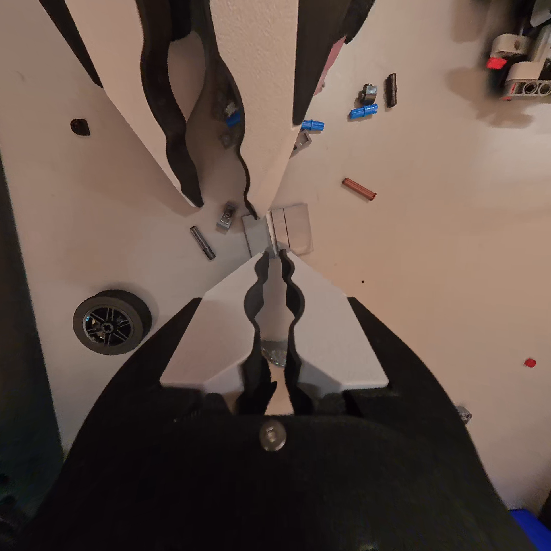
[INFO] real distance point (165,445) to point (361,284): 0.158 m
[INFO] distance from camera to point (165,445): 0.047 m
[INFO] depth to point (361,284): 0.176 m
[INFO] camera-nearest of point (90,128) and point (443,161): point (90,128)
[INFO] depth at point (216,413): 0.056 m
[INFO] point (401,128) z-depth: 0.150 m
